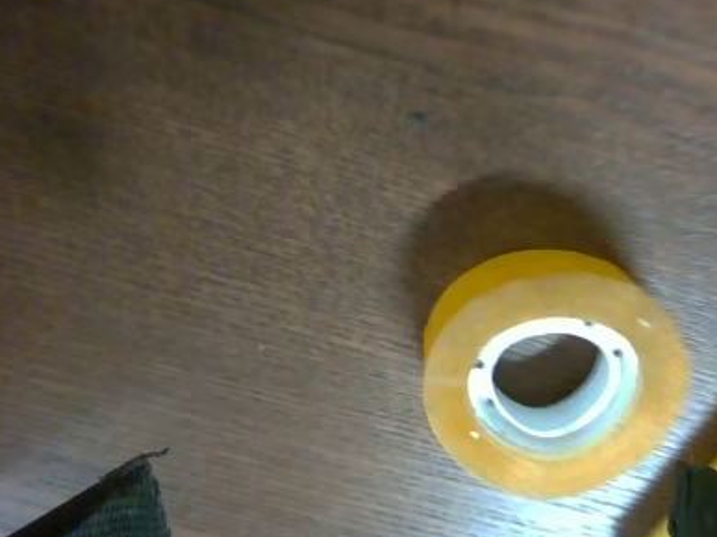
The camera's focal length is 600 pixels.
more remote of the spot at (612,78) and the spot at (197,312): The spot at (197,312)
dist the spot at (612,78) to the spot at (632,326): 5.2 centimetres
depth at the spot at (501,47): 12.2 centimetres
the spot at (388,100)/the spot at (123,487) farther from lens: The spot at (388,100)
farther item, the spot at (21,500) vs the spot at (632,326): The spot at (21,500)
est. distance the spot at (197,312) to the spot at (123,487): 6.5 centimetres
